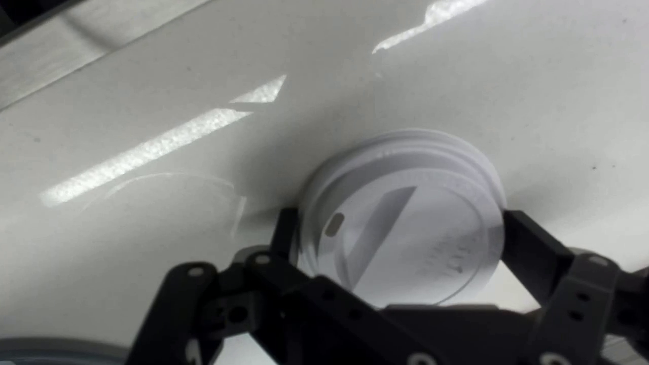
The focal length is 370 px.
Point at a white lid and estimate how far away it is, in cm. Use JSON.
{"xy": [402, 232], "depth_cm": 15.1}
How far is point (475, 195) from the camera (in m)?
0.143
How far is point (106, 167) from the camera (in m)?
0.144
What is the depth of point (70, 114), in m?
0.135
